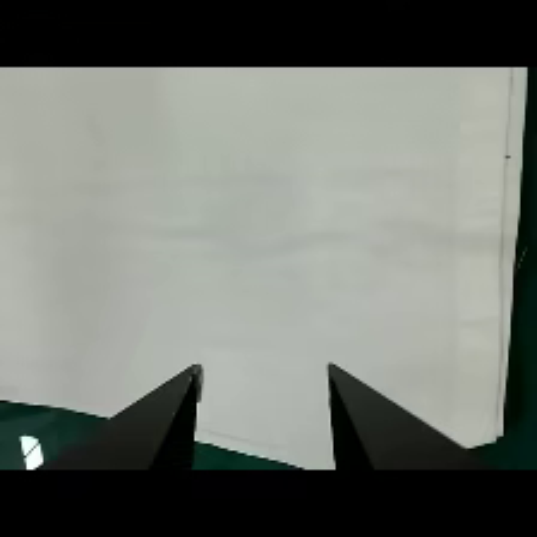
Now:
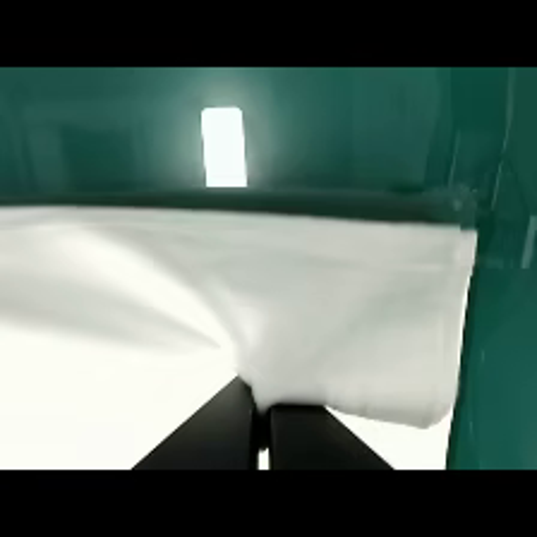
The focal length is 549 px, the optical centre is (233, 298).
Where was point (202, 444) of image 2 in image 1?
on the gripper
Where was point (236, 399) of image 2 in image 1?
on the gripper
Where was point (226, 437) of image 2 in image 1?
on the gripper
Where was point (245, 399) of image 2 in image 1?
on the gripper
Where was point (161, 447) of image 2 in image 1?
on the gripper
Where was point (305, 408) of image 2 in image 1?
on the gripper
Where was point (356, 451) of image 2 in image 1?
on the gripper
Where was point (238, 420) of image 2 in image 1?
on the gripper
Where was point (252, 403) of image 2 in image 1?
on the gripper
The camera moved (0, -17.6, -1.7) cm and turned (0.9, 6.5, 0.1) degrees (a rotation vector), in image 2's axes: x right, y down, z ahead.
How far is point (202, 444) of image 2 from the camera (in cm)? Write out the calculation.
In image 1: it moves with the camera, so can't triangulate
Depth ≈ 11.3 cm
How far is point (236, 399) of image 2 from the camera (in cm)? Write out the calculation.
In image 1: it moves with the camera, so can't triangulate
Depth ≈ 14.0 cm
